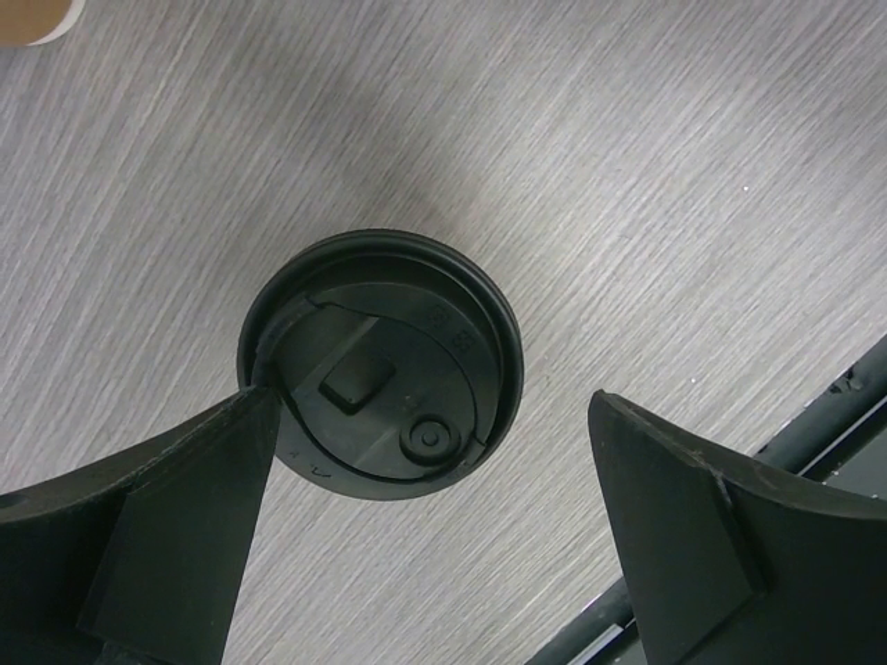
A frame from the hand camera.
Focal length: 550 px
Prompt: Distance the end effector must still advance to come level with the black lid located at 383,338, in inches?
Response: 0.5 in from the fingertips.

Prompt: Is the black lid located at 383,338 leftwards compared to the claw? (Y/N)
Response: Y

